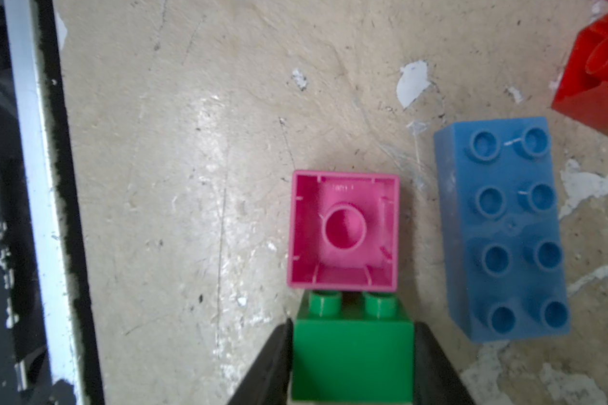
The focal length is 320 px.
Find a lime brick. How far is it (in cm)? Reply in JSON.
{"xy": [352, 330], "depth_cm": 8.5}
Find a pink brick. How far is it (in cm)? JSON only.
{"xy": [346, 205], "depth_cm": 9.7}
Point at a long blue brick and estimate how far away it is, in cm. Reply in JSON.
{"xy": [500, 222], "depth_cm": 10.0}
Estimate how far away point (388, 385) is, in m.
0.085
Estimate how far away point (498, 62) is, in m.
0.125
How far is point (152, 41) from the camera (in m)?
0.121
